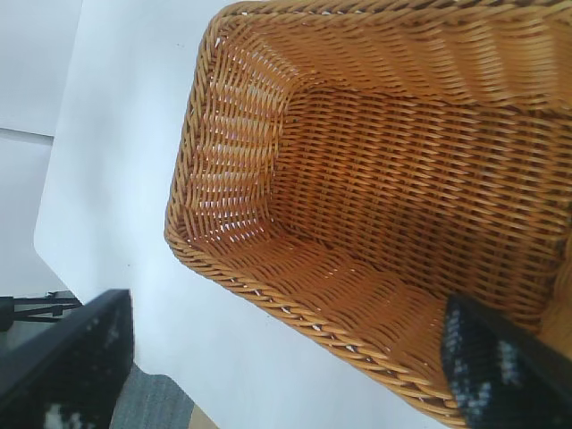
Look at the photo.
The distance from the camera to the basket near [393, 179] is 0.311 metres.
Checking the surface at [429, 166] against the surface at [98, 318], the one with less depth is the surface at [98, 318].
The direct distance between the surface at [214, 274] and the basket near [393, 179] works out to 0.135 metres.
Comparing the surface at [63, 105] and the surface at [214, 274], the smaller distance from the camera belongs to the surface at [214, 274].
The surface at [206, 382] is at a depth of 0.419 metres.
The distance from the surface at [63, 105] to the surface at [206, 382] is 0.453 metres.
The estimated distance from the surface at [429, 166] to the surface at [98, 318] is 0.242 metres.
The camera is separated from the surface at [64, 60] by 0.663 metres.
